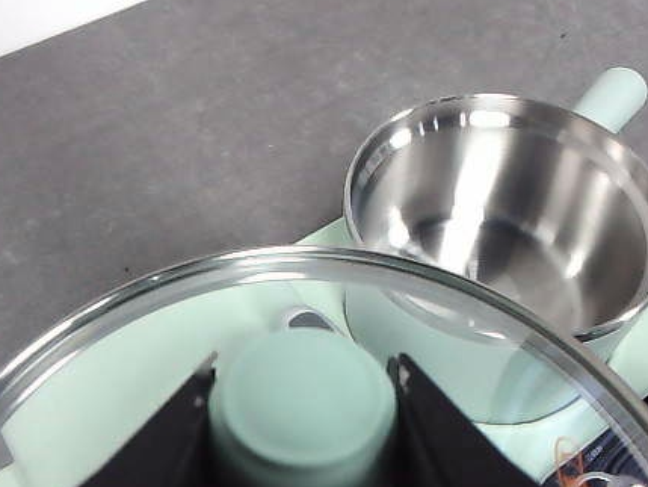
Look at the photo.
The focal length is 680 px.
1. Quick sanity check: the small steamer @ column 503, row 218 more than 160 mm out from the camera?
Yes
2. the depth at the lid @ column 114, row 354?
Approximately 157 mm
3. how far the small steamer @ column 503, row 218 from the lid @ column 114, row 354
Approximately 293 mm
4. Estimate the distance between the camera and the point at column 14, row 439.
Approximately 143 mm
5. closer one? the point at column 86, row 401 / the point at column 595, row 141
The point at column 86, row 401
